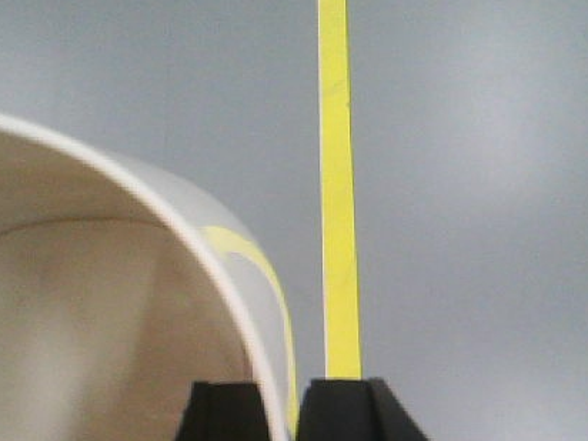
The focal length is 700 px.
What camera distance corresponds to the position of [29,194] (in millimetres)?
164

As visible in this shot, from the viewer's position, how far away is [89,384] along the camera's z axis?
199 mm

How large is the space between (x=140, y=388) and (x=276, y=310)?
0.070 meters

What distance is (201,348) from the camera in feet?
0.635

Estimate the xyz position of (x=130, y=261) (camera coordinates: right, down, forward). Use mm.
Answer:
(-45, 12, 196)

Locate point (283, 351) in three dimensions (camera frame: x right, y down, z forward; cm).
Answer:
(-0.2, 2.7, 14.3)

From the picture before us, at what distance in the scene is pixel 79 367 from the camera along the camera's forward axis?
0.655ft

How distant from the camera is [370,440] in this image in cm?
9.5

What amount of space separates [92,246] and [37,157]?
0.056 metres

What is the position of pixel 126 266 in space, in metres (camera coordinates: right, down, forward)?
(-0.047, 0.013, 0.196)

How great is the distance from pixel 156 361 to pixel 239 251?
69mm

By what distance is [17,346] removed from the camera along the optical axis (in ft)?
0.641

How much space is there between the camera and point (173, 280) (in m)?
0.196

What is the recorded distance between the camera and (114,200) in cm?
18.1

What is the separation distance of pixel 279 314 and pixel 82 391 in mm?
79

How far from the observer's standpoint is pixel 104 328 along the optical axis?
200 millimetres
